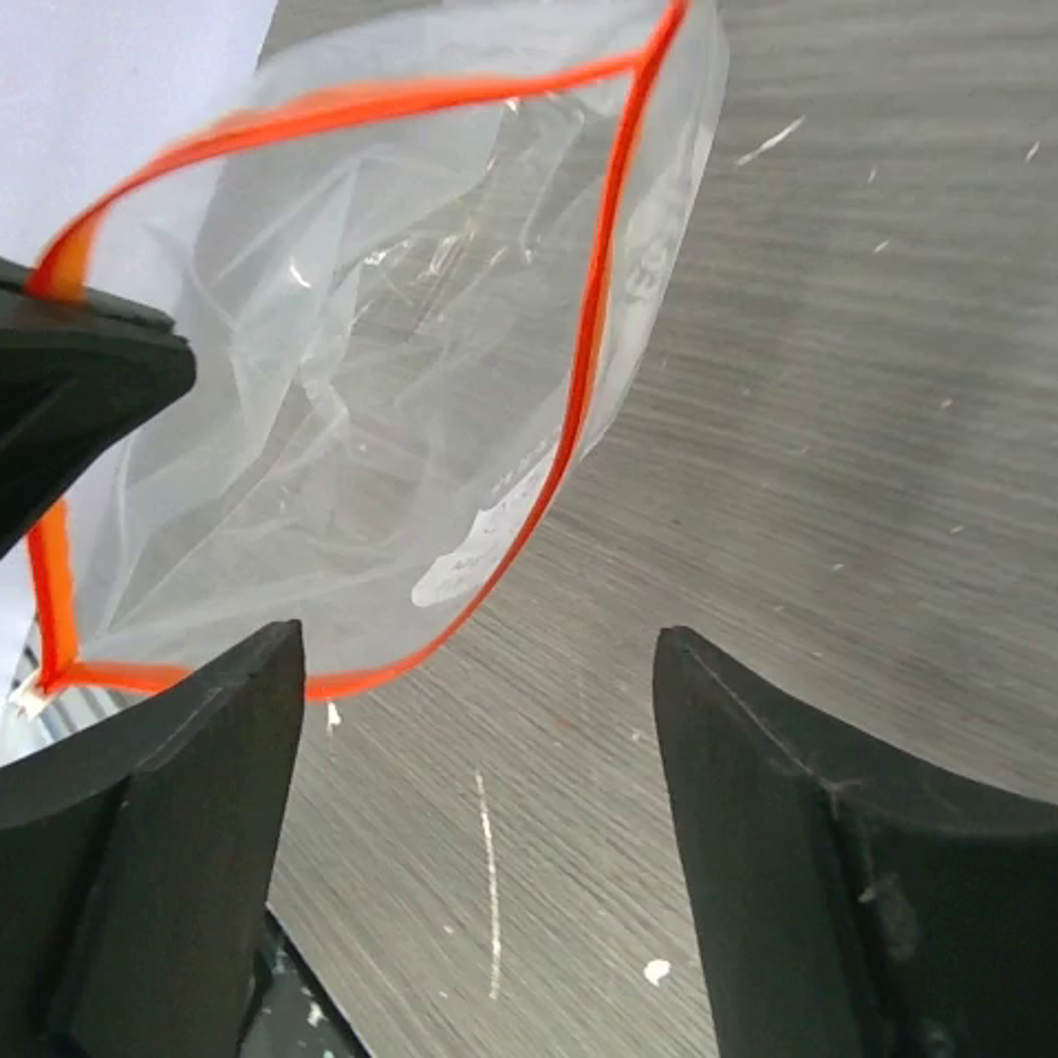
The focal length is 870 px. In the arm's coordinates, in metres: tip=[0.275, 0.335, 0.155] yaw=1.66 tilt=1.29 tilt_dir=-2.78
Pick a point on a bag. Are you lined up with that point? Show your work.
Bag: at (408, 254)
Where the gripper would land, going straight down: (812, 712)
Offset right in the image ≈ -0.164 m
Offset up in the image ≈ 0.225 m
Image right, in the arm's axes = (cos(yaw), sin(yaw)) = (cos(1.66), sin(1.66)) = (-0.089, 0.996)
Image up, in the arm's axes = (-sin(yaw), cos(yaw)) = (-0.996, -0.089)
Move = offset right × image right + offset up × image up = -0.164 × (-0.089, 0.996) + 0.225 × (-0.996, -0.089) = (-0.210, -0.183) m
Target = tip + move = (0.275, 0.335) + (-0.210, -0.183) = (0.065, 0.152) m
Distance to move = √((-0.210)² + (-0.183)²) = 0.279 m
Lined up (within 0.02 m)? 0.279 ≥ 0.02, so no
